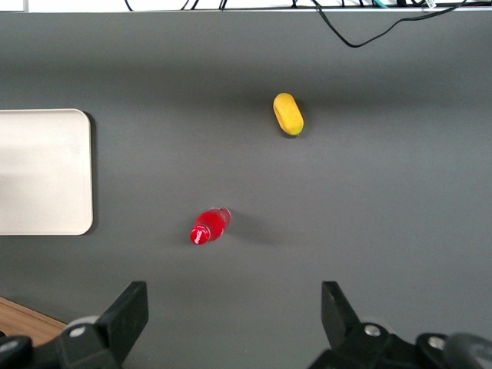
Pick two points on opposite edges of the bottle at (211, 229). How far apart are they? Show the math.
Real size: about 5.4 cm
Opposite edges: (203, 212), (216, 239)
Size in pixels = sqrt((216 - 203)^2 + (239 - 212)^2) = 30 px
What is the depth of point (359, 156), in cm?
61.1
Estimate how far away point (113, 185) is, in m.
0.649
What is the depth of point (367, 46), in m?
0.601
